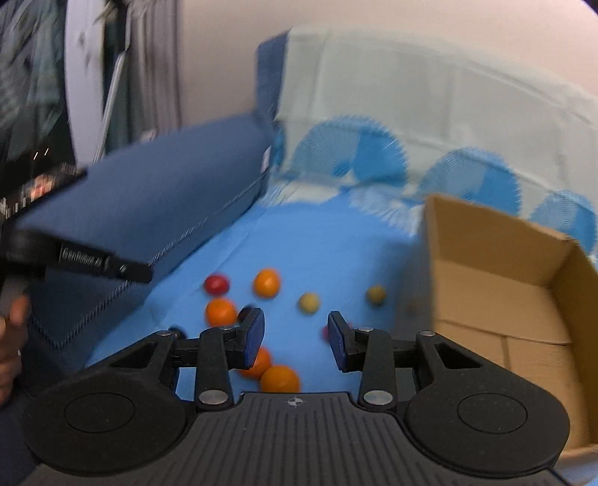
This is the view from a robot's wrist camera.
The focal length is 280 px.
The cardboard box @ (505,299) has a depth from the camera of 13 in.
Of point (314,147) and point (174,297), the camera is farther from point (314,147).
The distance separating point (415,166) and the cardboard box @ (505,299) is roughly 14 in.
Depth comparison of point (64,297) and point (389,308): the farther is point (389,308).
